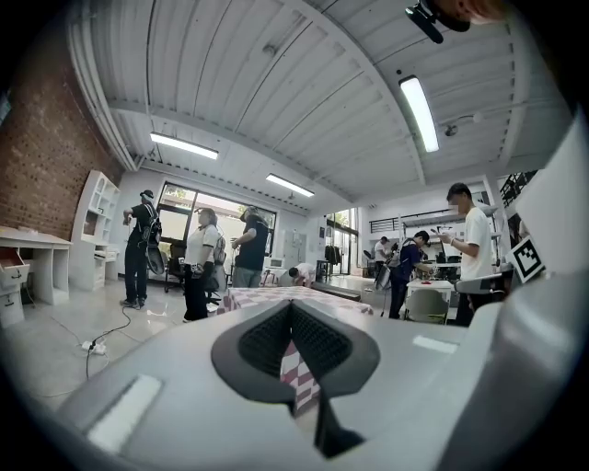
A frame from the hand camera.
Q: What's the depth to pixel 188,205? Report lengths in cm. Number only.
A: 329.6
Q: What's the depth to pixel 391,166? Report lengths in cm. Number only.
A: 231.6
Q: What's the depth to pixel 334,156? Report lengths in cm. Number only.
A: 239.5
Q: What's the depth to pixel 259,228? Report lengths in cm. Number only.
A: 169.4
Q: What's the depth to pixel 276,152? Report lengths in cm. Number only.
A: 242.0
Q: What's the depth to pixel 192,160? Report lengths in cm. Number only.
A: 265.6
